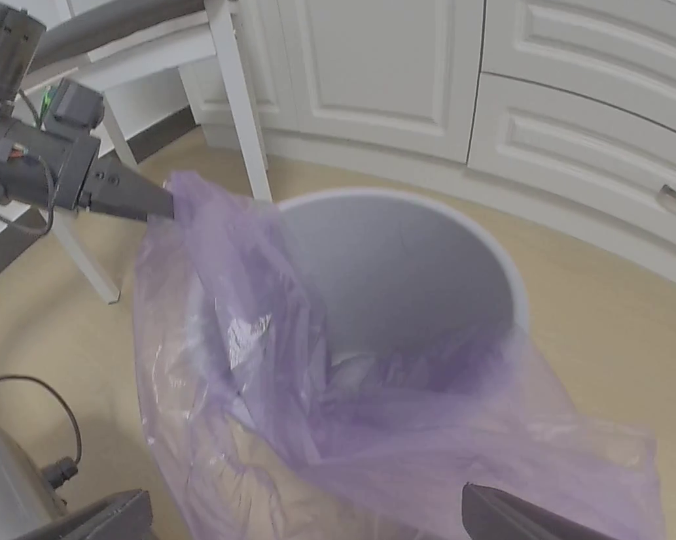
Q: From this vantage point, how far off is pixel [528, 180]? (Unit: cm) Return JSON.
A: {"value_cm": 59.6}
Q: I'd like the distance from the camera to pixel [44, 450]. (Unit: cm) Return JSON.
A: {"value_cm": 34.9}
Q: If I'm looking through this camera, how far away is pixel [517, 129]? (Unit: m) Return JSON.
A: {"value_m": 0.553}
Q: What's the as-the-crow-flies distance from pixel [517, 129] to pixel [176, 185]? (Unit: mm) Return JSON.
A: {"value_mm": 566}
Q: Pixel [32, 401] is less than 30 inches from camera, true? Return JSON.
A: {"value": true}
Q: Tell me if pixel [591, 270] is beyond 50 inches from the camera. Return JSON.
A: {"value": false}
